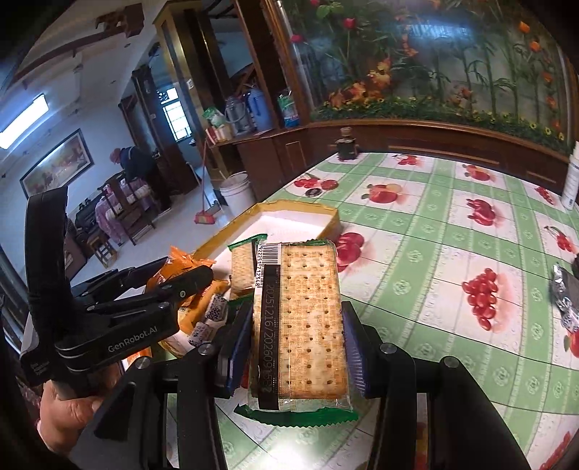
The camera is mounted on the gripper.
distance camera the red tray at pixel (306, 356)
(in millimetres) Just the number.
not in view
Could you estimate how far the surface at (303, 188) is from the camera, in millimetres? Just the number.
512
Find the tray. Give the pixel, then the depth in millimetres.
(300, 208), 370 mm
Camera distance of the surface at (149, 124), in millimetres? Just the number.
2600
